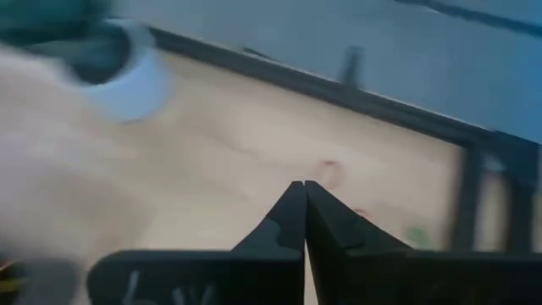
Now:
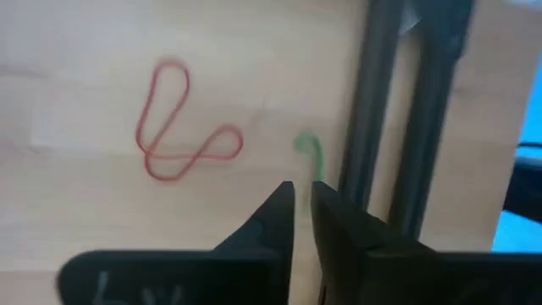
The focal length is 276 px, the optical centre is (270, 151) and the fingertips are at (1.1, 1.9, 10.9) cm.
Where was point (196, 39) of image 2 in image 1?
[349, 152]
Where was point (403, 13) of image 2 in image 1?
[485, 156]
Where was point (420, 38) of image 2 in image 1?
[508, 179]
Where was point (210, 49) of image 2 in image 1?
[356, 159]
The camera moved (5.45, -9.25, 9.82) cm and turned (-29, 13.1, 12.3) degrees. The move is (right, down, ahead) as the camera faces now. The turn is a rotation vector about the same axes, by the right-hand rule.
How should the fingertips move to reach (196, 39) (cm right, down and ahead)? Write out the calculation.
In image 1: (349, 152)
Lens distortion: small
Without the rotation = (349, 152) rotated by (29, -13.1, -12.3) degrees = (272, -10)
Shift in x = 272 − 196 = 76 px
Pixels from centre = 272 − 270 = 2 px
Depth = (focal length × move right − pixels from centre × move ahead) / shift = (276 × 5.45 − 2 × 9.82) / 76 = (1504.2 − 19.64) / 76 = 1484.56 / 76 = 19.5 cm
Right of the camera = (x − centre x) × depth / focal length = (196 − 270) × 19.5 / 276 = -5.2 cm
Down from the camera = (y − centre y) × depth / focal length = (39 − 151) × 19.5 / 276 = -7.9 cm
Offset = (right, down, depth) − fingertips = (-5.2, -7.9, 19.5) − (1.1, 1.9, 10.9) = (-6.3, -9.8, 8.6) cm
Between the fingers? no
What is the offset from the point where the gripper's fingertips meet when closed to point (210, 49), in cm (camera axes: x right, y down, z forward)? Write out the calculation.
In image 1: (356, 159)
Lens distortion: small
Without the rotation = (356, 159) rotated by (29, -13.1, -12.3) degrees = (280, -2)
Shift in x = 280 − 210 = 70 px
Pixels from centre = 280 − 270 = 10 px
Depth = (focal length × move right − pixels from centre × move ahead) / shift = (276 × 5.45 − 10 × 9.82) / 70 = (1504.2 − 98.2) / 70 = 1406 / 70 = 20.1 cm
Right of the camera = (x − centre x) × depth / focal length = (210 − 270) × 20.1 / 276 = -4.4 cm
Down from the camera = (y − centre y) × depth / focal length = (49 − 151) × 20.1 / 276 = -7.4 cm
Offset = (right, down, depth) − fingertips = (-4.4, -7.4, 20.1) − (1.1, 1.9, 10.9) = (-5.5, -9.3, 9.2) cm
Between the fingers? no
